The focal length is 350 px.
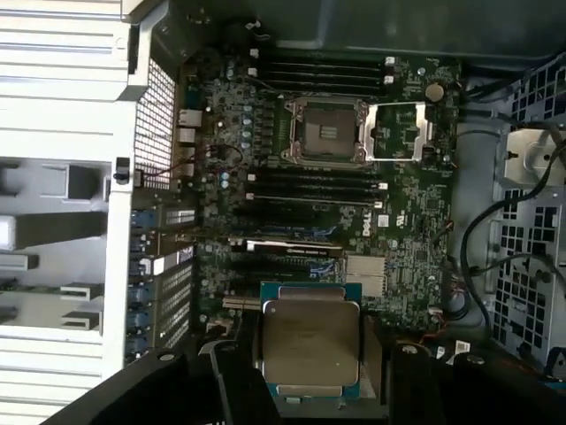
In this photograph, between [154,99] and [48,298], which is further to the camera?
[48,298]

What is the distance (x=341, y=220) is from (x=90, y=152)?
12.37 inches

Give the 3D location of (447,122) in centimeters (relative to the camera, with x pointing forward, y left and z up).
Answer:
(39.2, -18.5, 10.6)

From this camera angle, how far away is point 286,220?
0.40 m

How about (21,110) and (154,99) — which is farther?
(21,110)

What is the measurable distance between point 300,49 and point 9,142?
1.224 feet

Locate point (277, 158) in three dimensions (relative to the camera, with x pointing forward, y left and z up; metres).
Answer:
(0.395, 0.008, 0.066)

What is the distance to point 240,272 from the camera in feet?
1.32

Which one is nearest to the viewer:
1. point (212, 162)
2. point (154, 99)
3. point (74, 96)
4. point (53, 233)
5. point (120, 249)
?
point (120, 249)

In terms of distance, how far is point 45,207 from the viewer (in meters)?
0.42

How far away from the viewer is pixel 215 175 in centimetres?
39.7

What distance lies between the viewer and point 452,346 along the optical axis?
0.36m

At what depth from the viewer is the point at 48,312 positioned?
42.6 centimetres

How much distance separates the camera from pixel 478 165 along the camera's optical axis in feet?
1.33

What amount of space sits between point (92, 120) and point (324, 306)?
0.40 meters

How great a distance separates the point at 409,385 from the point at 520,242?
1.152ft

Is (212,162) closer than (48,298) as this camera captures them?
Yes

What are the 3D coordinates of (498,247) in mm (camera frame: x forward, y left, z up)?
(404, -250, -36)

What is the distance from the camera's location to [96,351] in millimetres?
437

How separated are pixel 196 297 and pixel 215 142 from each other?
0.587ft

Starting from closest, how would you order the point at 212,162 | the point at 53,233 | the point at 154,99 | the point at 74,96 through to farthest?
the point at 154,99 → the point at 53,233 → the point at 212,162 → the point at 74,96

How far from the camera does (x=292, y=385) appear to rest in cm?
15.6

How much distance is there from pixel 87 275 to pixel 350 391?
377 mm
